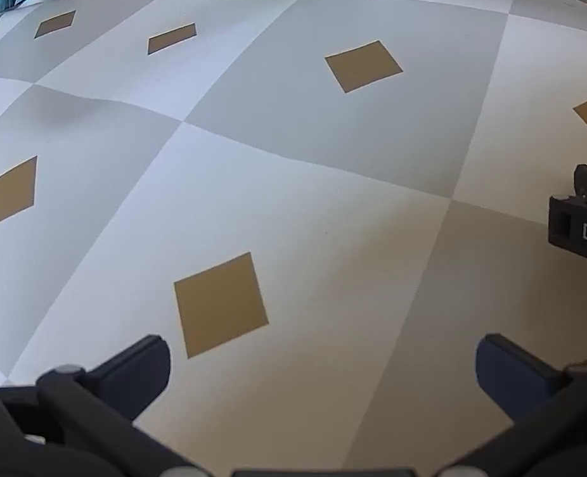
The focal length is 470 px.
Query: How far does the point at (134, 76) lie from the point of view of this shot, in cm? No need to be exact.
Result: Around 32 centimetres.
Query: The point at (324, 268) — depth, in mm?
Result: The depth is 221 millimetres.
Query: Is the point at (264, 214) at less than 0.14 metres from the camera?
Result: no
